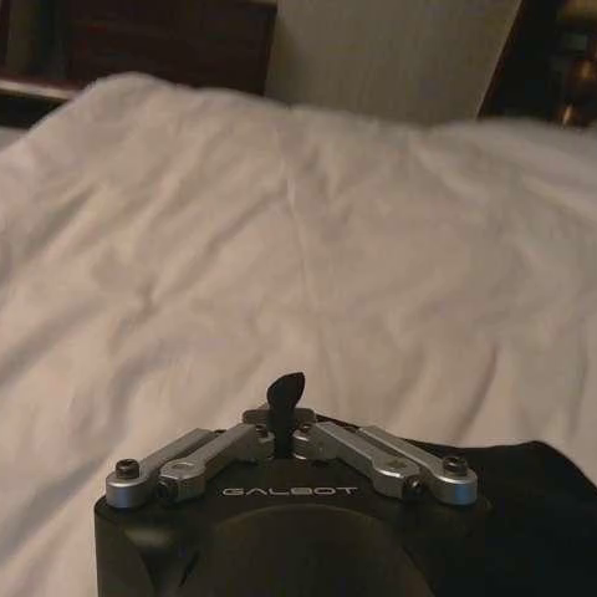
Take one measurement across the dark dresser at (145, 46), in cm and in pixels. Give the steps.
Physical span ≈ 111.6 cm
Edges: (65, 46), (270, 46)
Span in the image = 270 − 65 = 205 px
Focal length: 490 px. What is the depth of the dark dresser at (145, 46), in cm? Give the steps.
Distance from the camera = focal length × physical span ÷ span in the image = 490 × 111.6 ÷ 205 = 266.8 cm
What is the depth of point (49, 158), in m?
0.734
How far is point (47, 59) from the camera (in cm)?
283.1
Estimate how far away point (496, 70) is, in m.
3.206
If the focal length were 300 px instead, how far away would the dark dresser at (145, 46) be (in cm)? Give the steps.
Distance from the camera = focal length × physical span ÷ span in the image = 300 × 111.6 ÷ 205 = 163.3 cm
